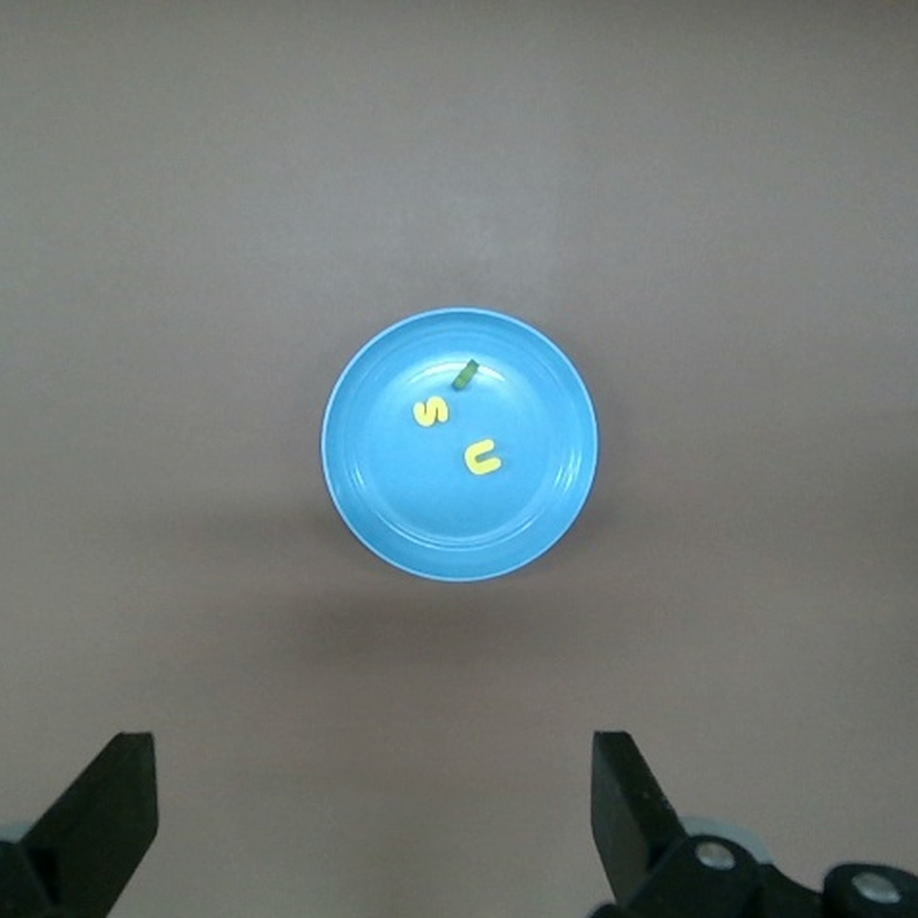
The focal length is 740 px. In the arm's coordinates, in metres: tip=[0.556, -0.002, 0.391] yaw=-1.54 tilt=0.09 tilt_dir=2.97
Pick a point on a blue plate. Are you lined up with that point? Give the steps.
Blue plate: pixel (440, 517)
Where the gripper would land: (418, 459)
Gap right in the image ≈ 0.016 m
Gap up in the image ≈ -0.044 m
Image right, in the arm's axes = (cos(yaw), sin(yaw)) = (cos(-1.54), sin(-1.54)) = (0.031, -1.000)
Image up, in the arm's axes = (-sin(yaw), cos(yaw)) = (1.000, 0.031)
Move = gap right × image right + gap up × image up = 0.016 × (0.031, -1.000) + (-0.044) × (1.000, 0.031) = (-0.044, -0.017) m
Target = tip + move = (0.556, -0.002) + (-0.044, -0.017) = (0.512, -0.019) m
Length of the move = √((-0.044)² + (-0.017)²) = 0.047 m
Lined up (within 0.02 m)? 0.047 ≥ 0.02, so no
